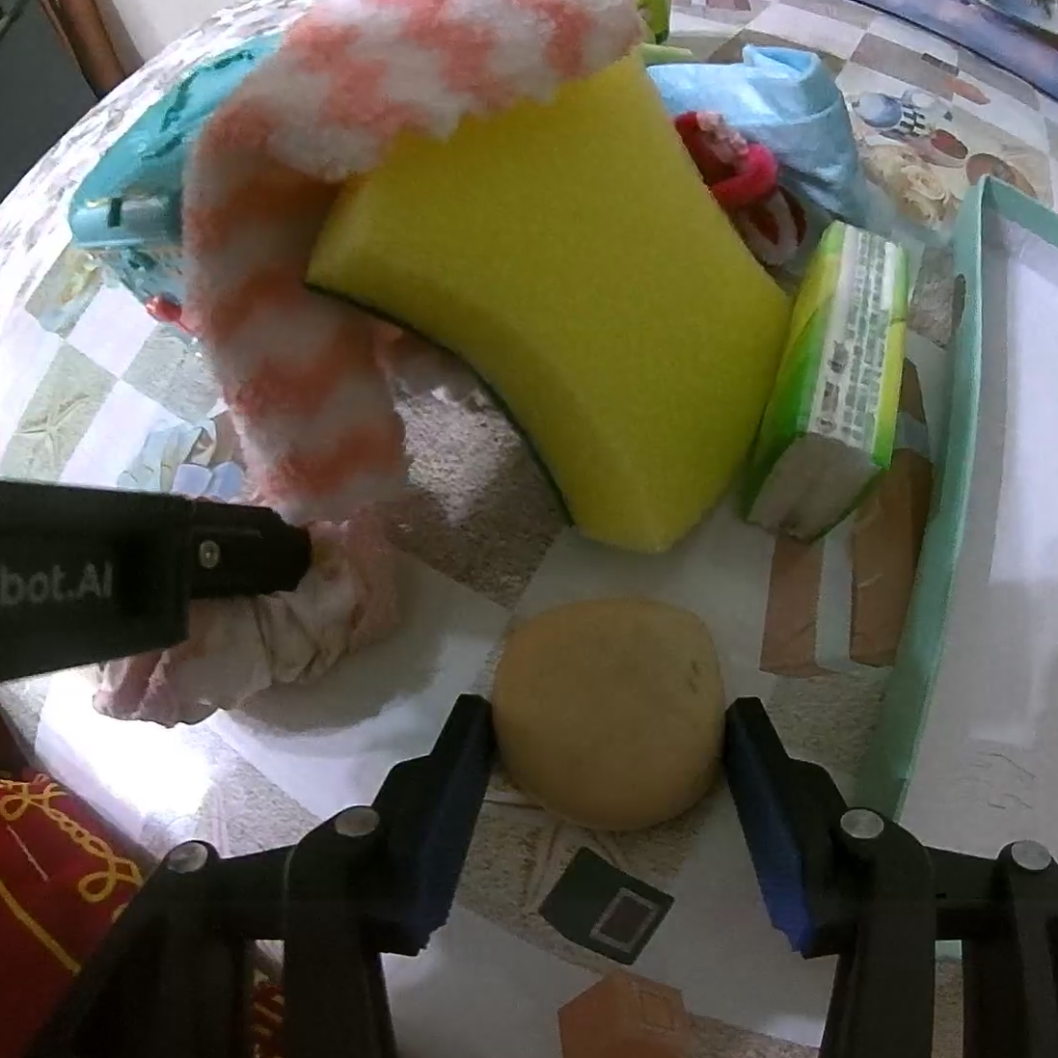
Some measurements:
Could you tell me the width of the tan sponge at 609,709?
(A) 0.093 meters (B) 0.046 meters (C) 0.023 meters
(B)
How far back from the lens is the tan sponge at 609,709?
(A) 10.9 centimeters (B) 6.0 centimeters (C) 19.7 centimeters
(A)
